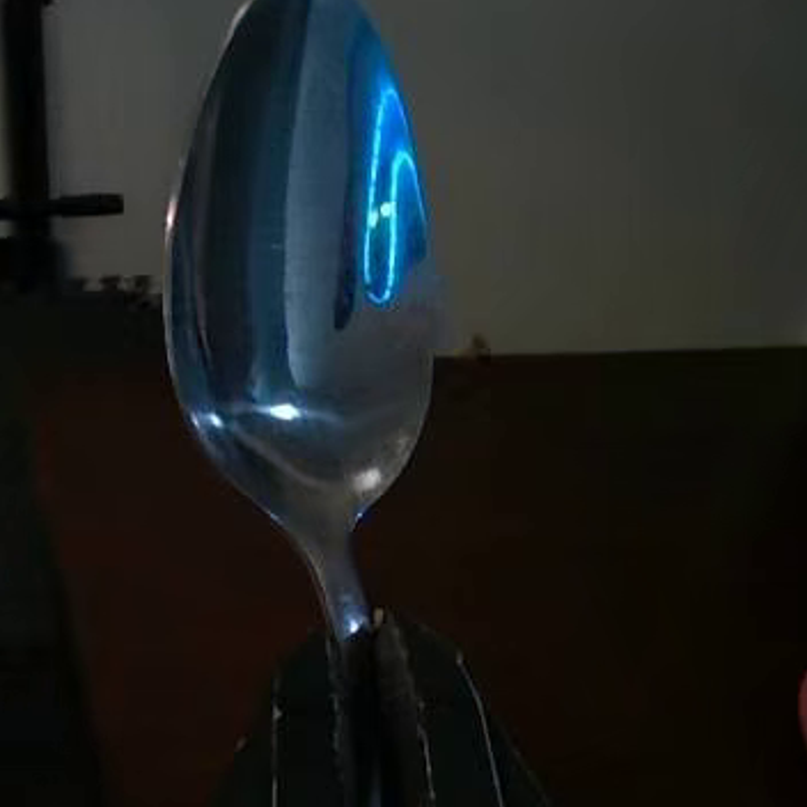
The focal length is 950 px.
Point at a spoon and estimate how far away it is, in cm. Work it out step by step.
Pixel: (303, 312)
Edge pixels: (166, 318), (439, 318)
Apparent size = 439 - 166 = 273 px
Real size ≈ 3.8 cm
Distance = focal length × real size / apparent size = 950 × 3.8 / 273 = 13.2 cm
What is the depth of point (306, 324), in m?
0.121
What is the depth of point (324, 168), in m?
0.120
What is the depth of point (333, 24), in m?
0.121
